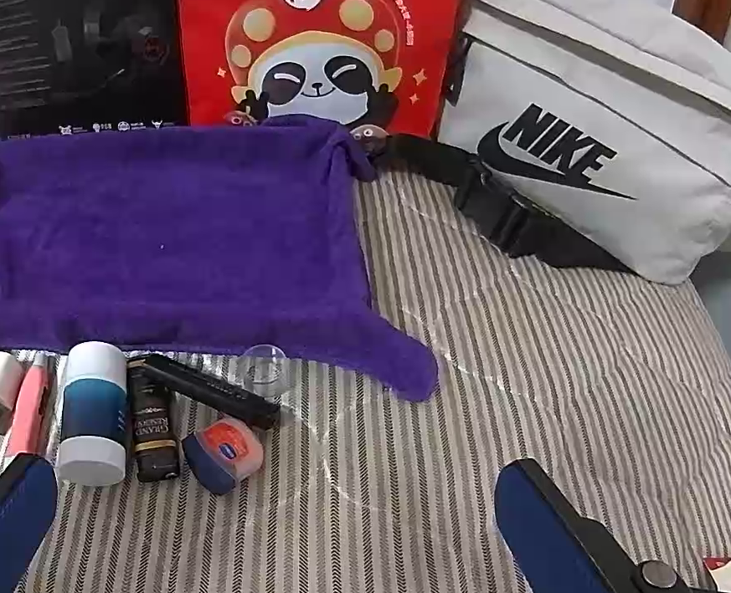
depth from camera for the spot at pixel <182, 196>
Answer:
15.5 inches
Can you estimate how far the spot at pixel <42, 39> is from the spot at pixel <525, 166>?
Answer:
17.5 inches
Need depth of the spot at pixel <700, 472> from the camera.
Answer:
11.4 inches
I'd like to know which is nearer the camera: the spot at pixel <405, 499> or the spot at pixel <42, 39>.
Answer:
the spot at pixel <405, 499>
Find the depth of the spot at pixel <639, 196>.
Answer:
14.4 inches
